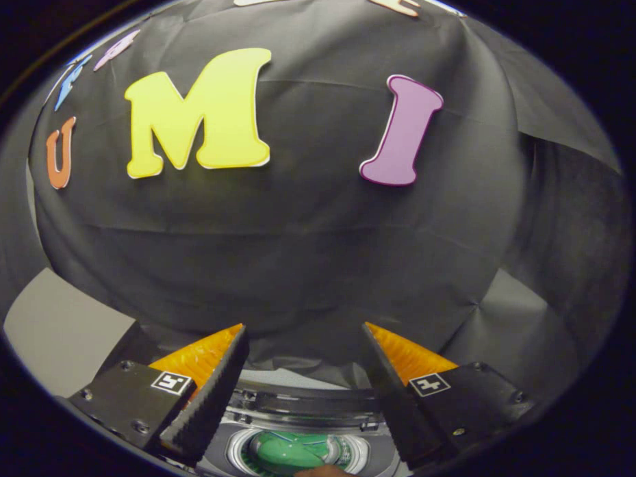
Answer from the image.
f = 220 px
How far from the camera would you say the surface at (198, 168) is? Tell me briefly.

0.388 meters or so.

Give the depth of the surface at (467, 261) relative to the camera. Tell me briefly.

Approximately 0.475 meters.

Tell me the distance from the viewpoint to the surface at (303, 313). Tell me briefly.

Somewhere near 0.647 meters.

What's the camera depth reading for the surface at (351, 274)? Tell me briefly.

About 0.584 meters from the camera.

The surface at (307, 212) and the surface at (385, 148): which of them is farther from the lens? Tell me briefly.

Farther: the surface at (307, 212)

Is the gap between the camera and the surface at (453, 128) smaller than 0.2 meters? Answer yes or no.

no

